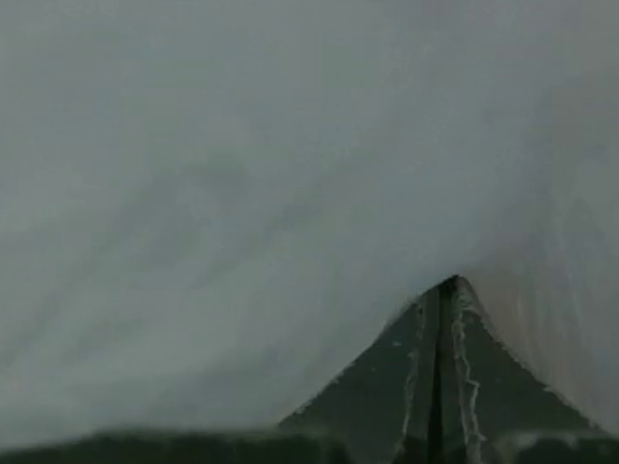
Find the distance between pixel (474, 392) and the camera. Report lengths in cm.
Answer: approximately 8.8 cm
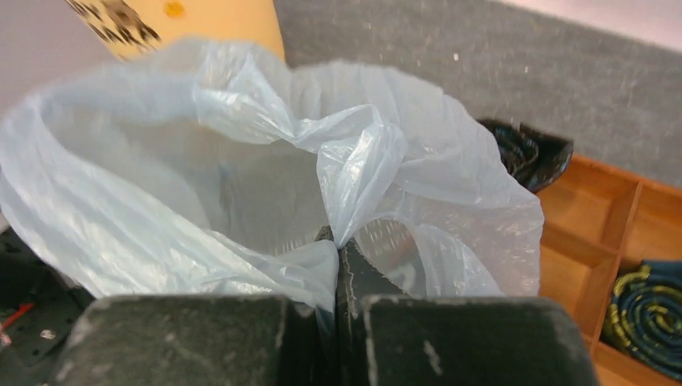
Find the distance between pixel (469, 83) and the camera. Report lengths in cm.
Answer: approximately 48.5 cm
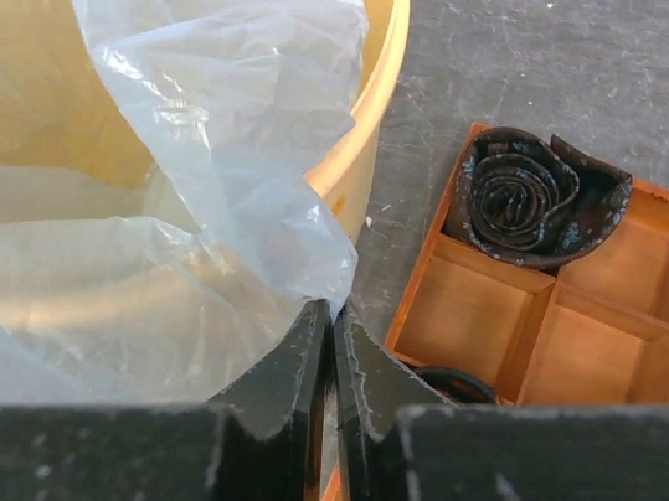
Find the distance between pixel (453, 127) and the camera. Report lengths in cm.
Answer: approximately 42.8 cm
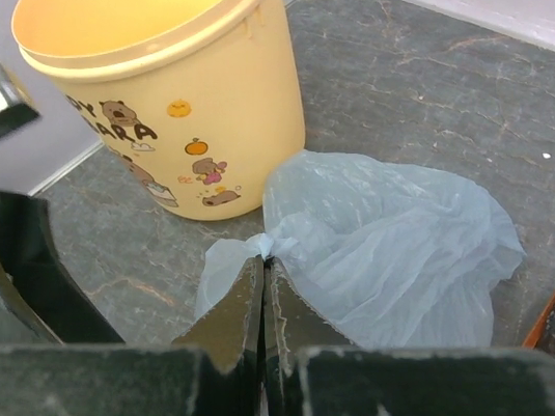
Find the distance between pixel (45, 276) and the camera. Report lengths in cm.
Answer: approximately 24.9 cm
